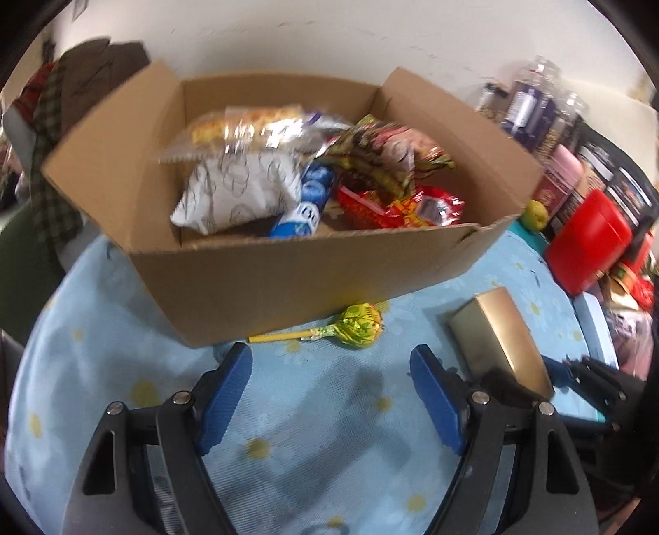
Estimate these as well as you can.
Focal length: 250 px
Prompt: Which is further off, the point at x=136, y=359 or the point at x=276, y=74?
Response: the point at x=276, y=74

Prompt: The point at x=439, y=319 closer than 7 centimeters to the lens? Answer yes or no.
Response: no

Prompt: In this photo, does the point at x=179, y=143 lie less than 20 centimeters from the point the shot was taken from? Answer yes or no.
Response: yes

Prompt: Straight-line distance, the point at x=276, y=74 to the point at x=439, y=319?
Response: 28.4 centimeters

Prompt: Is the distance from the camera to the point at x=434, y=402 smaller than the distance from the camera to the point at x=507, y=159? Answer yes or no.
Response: yes

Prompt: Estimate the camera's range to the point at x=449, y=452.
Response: 11.6 centimeters

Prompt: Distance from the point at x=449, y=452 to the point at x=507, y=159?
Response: 21.9 centimeters

